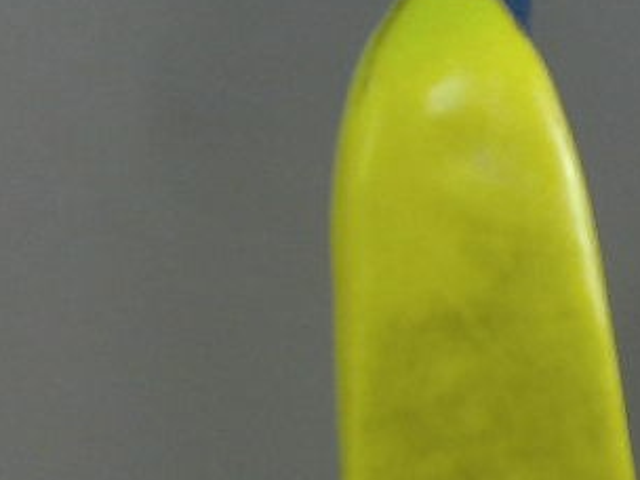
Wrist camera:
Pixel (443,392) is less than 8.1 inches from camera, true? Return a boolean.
True

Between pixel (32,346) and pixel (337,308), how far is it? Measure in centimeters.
27.6 centimeters.

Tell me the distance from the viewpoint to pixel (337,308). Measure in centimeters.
13.4 centimeters.

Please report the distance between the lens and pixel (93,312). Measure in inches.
14.9 inches.

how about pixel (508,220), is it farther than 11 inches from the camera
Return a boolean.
False

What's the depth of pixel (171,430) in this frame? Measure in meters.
0.374 meters.

